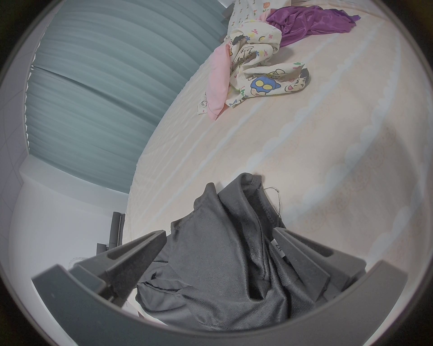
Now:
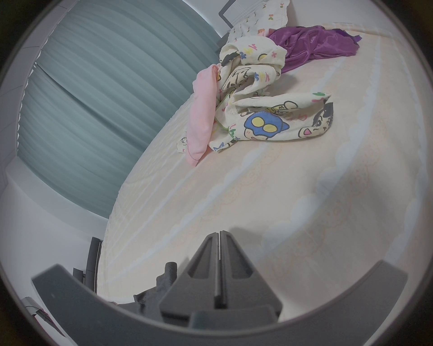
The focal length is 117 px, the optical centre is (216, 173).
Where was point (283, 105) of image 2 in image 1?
[275, 71]
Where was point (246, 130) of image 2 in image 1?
[252, 89]
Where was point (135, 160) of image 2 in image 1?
[149, 134]
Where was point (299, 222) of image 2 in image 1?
[284, 136]
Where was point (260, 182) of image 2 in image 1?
[261, 120]
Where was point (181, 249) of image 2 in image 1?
[208, 173]
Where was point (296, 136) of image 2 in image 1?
[284, 91]
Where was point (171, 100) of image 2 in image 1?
[180, 72]
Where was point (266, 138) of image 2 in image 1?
[265, 93]
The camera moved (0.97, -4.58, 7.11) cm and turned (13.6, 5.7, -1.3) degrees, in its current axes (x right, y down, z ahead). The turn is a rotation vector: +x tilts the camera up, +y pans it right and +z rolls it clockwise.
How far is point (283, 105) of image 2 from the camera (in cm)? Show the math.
Same point in image 1: (275, 71)
Lens distortion: too large to triangulate
Depth ~ 9.4 cm
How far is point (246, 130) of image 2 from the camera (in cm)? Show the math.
Same point in image 1: (252, 89)
Lens distortion: too large to triangulate
Depth ~ 12.6 cm
